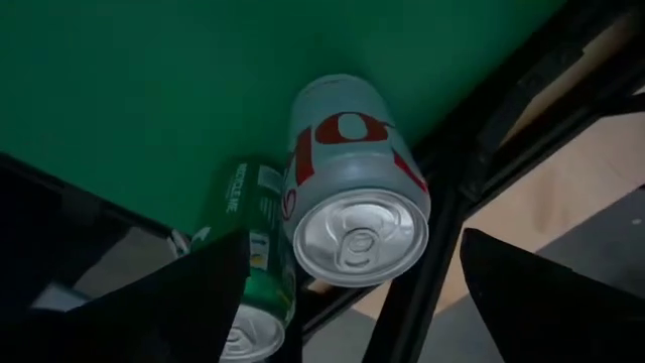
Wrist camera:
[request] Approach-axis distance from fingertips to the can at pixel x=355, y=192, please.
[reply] ~0.8 in
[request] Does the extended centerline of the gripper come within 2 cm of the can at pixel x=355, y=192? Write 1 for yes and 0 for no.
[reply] 1
